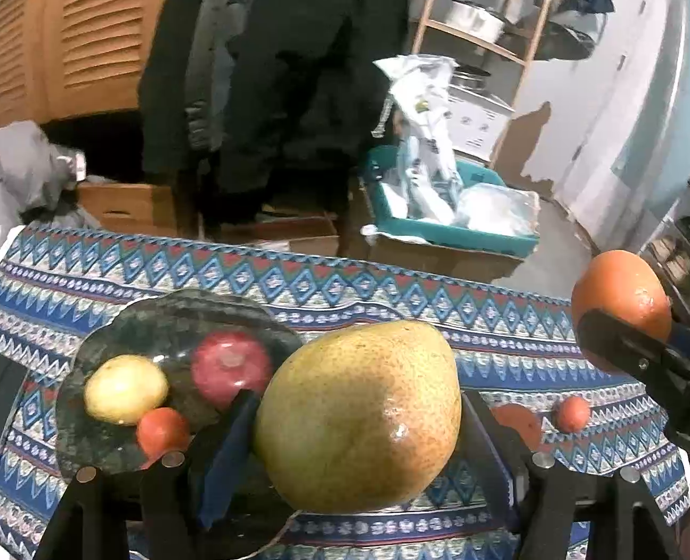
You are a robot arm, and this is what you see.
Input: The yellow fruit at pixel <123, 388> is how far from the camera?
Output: 20.5 cm
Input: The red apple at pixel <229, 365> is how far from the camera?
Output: 23.4 cm
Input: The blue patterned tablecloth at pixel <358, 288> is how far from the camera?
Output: 35.3 cm
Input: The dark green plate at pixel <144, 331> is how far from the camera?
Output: 26.3 cm
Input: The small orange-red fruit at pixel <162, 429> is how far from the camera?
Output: 20.4 cm
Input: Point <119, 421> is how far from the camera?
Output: 20.1 cm
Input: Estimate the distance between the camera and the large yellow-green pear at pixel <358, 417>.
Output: 8.3 cm
